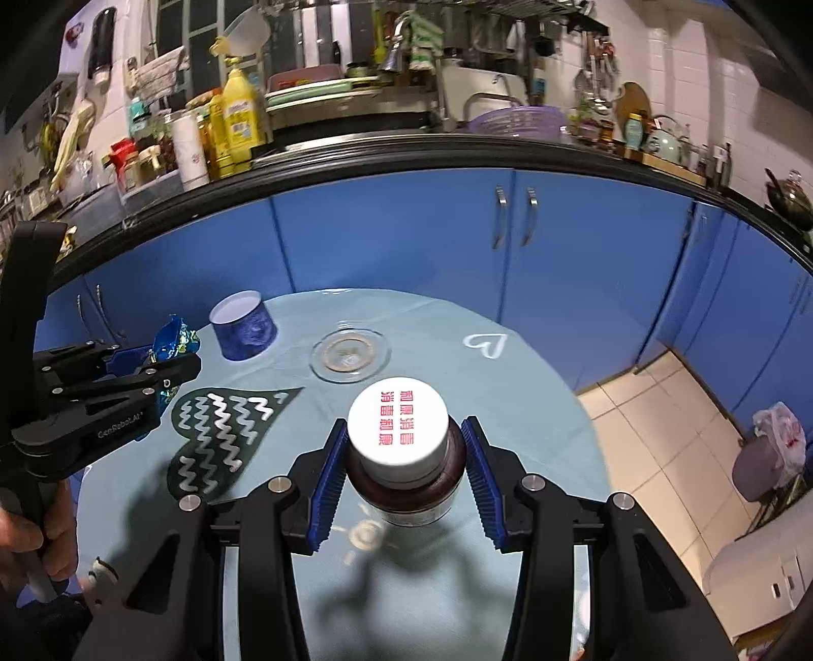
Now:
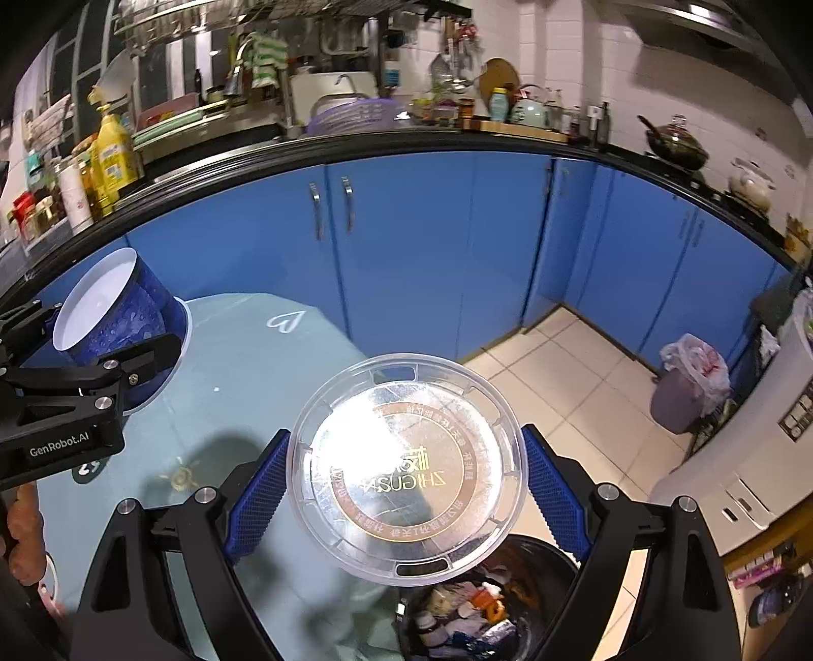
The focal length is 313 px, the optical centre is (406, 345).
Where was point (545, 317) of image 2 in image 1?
[655, 359]
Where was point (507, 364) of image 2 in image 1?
[618, 403]
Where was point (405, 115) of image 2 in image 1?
[565, 130]
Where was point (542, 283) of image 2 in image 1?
[662, 326]
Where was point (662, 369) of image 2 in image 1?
[751, 433]
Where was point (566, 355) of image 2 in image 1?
[670, 403]
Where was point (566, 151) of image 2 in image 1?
[706, 196]
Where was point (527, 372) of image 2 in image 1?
[634, 415]
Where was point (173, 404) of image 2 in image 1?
hidden
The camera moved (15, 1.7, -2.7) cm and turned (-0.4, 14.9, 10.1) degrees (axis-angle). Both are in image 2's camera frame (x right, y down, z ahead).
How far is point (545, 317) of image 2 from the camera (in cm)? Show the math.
Same point in image 1: (655, 359)
Lens distortion: too large to triangulate
Estimated depth ≈ 135.3 cm
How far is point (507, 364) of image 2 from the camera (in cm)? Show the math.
Same point in image 1: (618, 403)
Lens distortion: too large to triangulate
Estimated depth ≈ 114.1 cm
